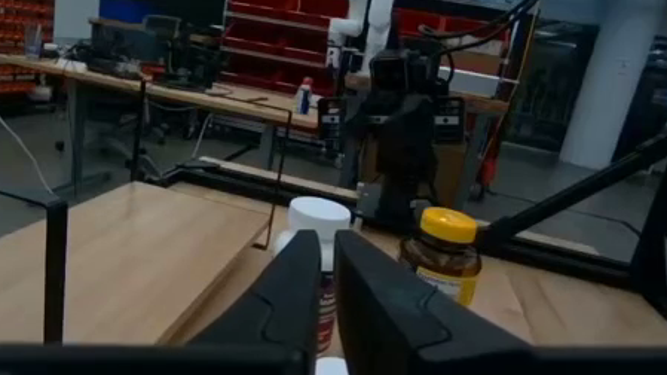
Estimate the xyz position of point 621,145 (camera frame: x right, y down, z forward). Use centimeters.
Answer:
(268.0, -40.1, 473.3)

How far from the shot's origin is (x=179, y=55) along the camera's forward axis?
10.441ft

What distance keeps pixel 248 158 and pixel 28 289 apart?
2802 mm

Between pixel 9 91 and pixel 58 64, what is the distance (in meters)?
2.07

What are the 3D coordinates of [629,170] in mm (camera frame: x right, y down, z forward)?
(407, -24, 703)

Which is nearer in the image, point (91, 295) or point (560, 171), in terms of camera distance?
point (91, 295)

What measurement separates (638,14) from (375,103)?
195.76 inches

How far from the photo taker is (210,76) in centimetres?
314.2

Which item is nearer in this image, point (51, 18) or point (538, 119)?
point (51, 18)

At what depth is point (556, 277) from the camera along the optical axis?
2.434 feet

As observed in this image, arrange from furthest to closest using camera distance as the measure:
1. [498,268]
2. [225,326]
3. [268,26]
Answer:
[268,26] → [498,268] → [225,326]

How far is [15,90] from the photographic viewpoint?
13.307 ft

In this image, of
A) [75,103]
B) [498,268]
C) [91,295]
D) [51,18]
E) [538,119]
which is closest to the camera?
[91,295]

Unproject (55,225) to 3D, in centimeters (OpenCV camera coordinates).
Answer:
(-11.2, 1.5, 18.4)

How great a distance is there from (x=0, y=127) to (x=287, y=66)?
2.41m

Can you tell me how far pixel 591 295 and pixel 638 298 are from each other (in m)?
0.08

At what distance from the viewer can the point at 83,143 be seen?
9.995ft

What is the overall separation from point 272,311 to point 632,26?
5.44 metres

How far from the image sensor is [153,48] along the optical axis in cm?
323.9

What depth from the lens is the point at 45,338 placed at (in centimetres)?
20.2

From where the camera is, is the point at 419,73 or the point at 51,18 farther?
the point at 51,18

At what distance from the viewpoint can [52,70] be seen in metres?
2.37

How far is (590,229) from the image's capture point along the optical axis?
365.0cm
